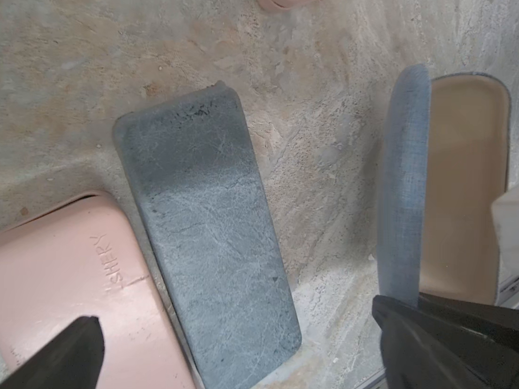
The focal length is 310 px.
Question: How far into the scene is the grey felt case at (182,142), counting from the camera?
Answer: approximately 15.3 centimetres

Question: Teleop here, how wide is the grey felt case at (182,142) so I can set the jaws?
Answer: approximately 6.3 centimetres

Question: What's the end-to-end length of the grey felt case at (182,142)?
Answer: approximately 15.8 centimetres

